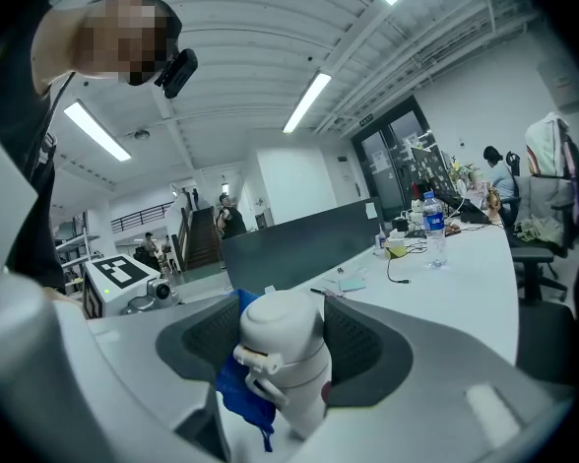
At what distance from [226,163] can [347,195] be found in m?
2.912

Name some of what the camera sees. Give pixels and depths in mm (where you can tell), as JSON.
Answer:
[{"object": "cloth", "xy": [239, 402]}, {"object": "white drink container", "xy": [286, 363], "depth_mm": 74}]

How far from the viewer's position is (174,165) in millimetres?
2625

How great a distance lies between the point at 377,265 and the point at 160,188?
5.751m

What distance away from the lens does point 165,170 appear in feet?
8.740

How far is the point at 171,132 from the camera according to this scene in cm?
152.7

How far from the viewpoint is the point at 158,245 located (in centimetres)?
425.9

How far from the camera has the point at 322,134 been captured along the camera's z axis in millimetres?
3050

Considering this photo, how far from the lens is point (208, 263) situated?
4.766 m

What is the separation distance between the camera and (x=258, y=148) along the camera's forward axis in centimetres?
248.6

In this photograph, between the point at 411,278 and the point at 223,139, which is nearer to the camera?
the point at 411,278

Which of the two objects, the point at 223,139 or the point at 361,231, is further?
the point at 223,139

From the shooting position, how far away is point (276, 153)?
2.599 m

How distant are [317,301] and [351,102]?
3130mm

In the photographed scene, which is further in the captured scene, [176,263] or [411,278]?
[176,263]

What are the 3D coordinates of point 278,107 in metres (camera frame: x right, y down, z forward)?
(-0.164, -2.005, 1.985)

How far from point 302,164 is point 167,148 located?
262.5cm

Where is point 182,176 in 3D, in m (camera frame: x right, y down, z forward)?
(-2.589, -1.316, 2.996)
